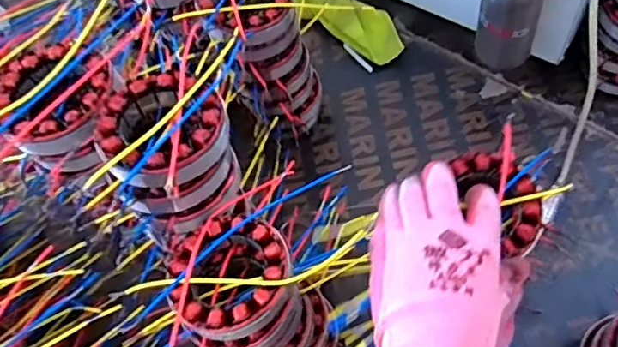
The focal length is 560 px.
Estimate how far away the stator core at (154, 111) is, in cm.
38.5
